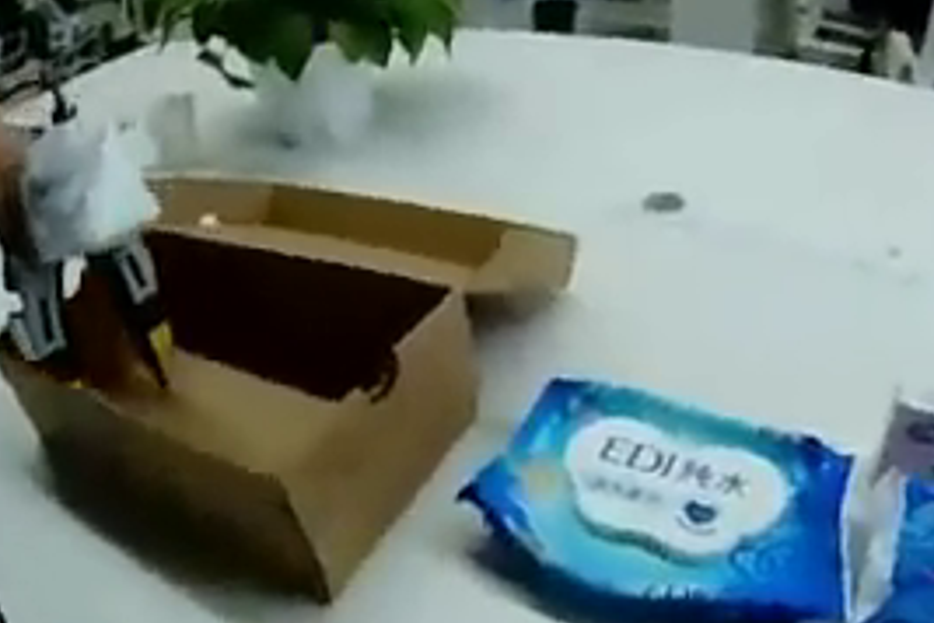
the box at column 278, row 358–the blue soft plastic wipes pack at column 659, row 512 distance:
11.5in
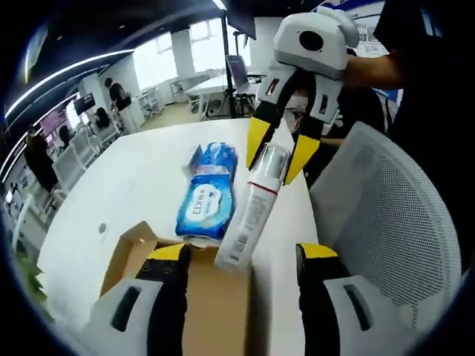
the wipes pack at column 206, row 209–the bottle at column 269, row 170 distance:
9.3in
